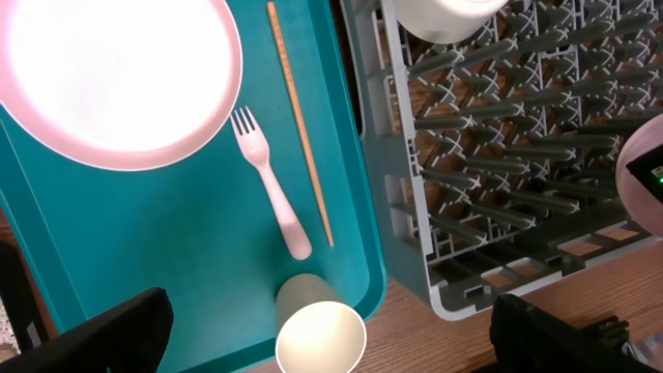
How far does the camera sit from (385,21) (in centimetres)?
23.7

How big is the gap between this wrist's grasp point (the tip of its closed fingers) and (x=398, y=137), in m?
0.196

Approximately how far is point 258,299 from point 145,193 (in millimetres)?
149

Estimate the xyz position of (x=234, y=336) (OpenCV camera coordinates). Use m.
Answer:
(-0.100, 0.153, 0.342)

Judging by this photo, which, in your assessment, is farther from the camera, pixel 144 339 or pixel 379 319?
pixel 379 319

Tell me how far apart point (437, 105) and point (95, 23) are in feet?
1.041

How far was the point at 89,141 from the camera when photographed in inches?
10.91

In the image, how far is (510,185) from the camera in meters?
0.388

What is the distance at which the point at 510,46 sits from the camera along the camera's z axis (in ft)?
0.896

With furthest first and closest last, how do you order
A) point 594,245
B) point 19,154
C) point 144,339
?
point 594,245 → point 19,154 → point 144,339

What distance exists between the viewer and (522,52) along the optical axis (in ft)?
1.175

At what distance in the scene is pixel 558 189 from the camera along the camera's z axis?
395mm

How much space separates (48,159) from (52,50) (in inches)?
3.44

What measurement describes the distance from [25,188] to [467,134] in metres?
0.418

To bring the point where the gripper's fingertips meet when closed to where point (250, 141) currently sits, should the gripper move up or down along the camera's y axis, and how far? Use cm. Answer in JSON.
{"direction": "up", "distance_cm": 7.6}

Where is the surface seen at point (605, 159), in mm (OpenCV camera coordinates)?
(345, -35, 420)

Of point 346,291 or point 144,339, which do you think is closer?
point 144,339

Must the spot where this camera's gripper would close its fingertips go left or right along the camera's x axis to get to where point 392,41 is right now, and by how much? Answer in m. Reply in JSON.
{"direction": "right", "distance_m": 0.044}

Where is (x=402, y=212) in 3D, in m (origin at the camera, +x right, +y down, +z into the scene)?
(0.062, 0.023, 0.299)

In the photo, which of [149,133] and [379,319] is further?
[379,319]

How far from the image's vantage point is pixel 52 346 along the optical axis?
61 mm

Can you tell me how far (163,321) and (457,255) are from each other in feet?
1.152

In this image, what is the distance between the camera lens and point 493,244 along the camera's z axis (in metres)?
0.389

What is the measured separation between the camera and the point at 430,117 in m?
0.332

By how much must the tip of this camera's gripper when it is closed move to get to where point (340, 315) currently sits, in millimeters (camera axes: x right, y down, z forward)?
(8, 76, 191)

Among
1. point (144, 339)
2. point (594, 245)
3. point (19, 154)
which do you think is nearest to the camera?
point (144, 339)

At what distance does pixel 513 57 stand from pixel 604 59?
109 millimetres
